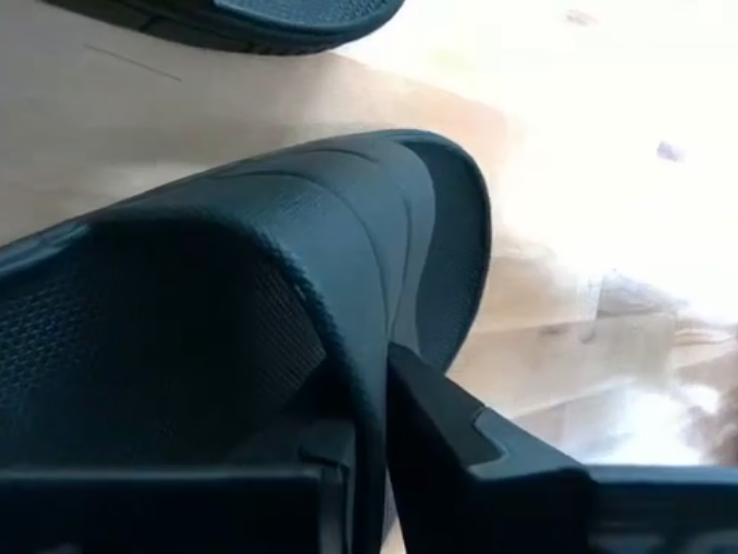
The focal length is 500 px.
**Depth estimate for the wooden tabletop located at column 575, row 263, please. A rough figure will do. Write numbers in words.**
twenty-five centimetres

**What is the distance between the camera and the spot at column 194, row 123? A rough figure will do. Write numbers in words.**
twelve centimetres

**What's the depth to the black slide located at column 145, row 322? A rough figure will do. Write numbers in words.**
eleven centimetres

**What's the extra depth of the spot at column 263, row 33 beyond the spot at column 331, row 416? A rough figure will do. Write numbers in words.**
four centimetres

